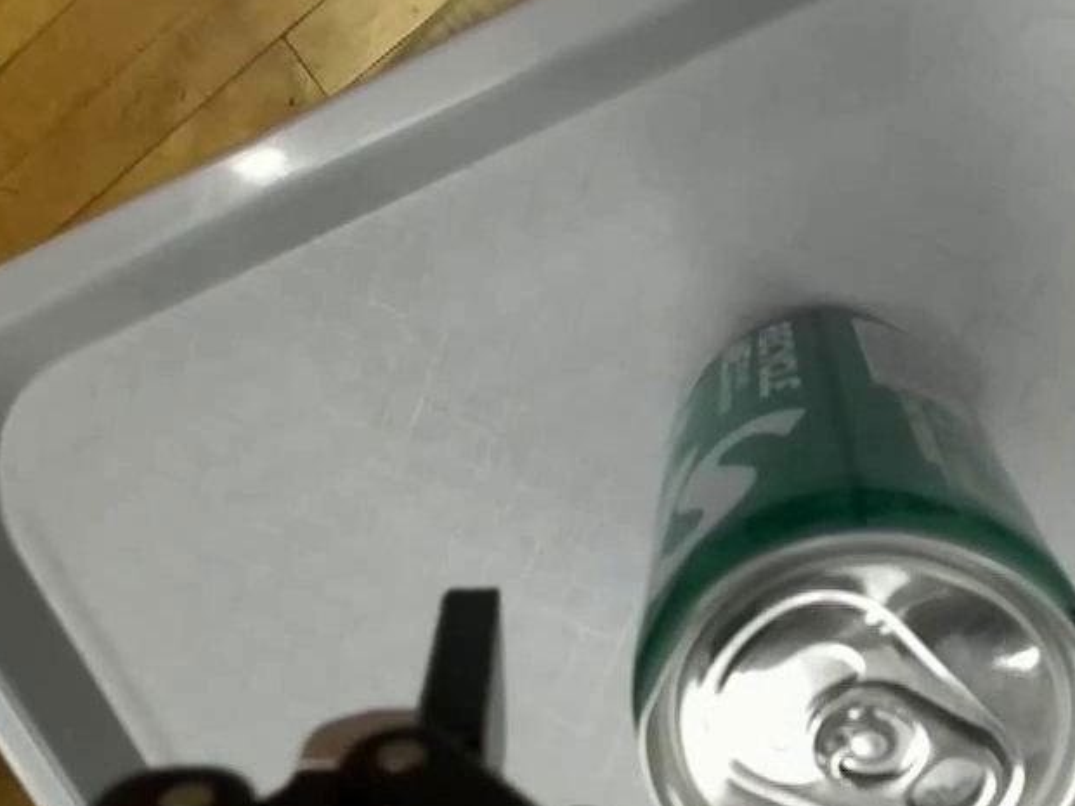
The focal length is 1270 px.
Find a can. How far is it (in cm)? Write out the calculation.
Position in the image: (866, 666)
Endpoints: (640, 731), (1036, 530)
Size in pixels = √((1036 − 640)² + (731 − 530)²) = 444 px
Physical size ≈ 5.2 cm
Depth = focal length × physical size / size in pixels = 1270 × 5.2 / 444 = 14.9 cm
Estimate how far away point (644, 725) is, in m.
0.15
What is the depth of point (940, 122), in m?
0.22
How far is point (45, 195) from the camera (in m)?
1.01
